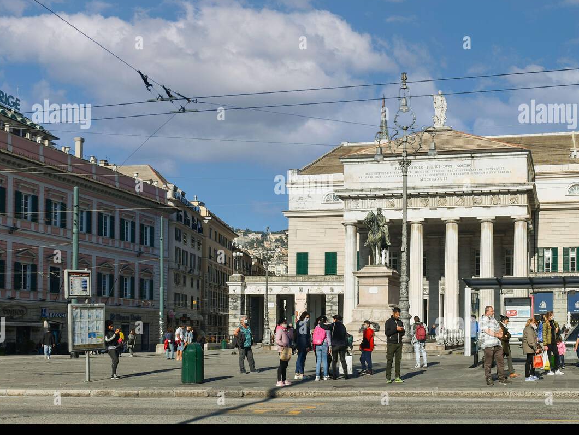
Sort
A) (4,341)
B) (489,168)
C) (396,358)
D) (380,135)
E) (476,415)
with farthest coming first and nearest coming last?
(489,168)
(4,341)
(380,135)
(396,358)
(476,415)

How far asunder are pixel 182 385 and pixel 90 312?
145 inches

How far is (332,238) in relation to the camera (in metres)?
79.0

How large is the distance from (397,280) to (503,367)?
22.8 m

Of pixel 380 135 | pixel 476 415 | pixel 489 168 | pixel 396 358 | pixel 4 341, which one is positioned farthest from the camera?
pixel 489 168

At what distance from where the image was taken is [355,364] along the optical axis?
30614mm

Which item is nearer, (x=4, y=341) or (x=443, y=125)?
(x=4, y=341)

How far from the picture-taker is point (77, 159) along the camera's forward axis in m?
65.9

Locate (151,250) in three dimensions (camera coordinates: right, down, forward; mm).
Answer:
(-13109, 3154, 78327)

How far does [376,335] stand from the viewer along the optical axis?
137 ft

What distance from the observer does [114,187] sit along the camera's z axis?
70062mm

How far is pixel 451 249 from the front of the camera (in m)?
64.2

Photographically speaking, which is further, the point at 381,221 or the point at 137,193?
the point at 137,193

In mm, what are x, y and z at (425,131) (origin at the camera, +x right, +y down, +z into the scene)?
(5985, -3789, 36062)

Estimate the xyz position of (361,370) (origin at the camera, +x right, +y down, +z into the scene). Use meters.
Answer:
(2.34, 4.97, 26.88)

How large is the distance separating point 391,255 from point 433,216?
9.38m

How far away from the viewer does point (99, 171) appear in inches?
2714

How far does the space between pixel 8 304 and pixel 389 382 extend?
39.4m

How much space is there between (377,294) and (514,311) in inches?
457

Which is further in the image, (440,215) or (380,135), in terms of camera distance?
(440,215)

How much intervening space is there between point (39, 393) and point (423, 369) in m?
12.9

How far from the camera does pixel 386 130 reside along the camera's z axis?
35499 millimetres

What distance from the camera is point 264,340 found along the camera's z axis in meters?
57.2
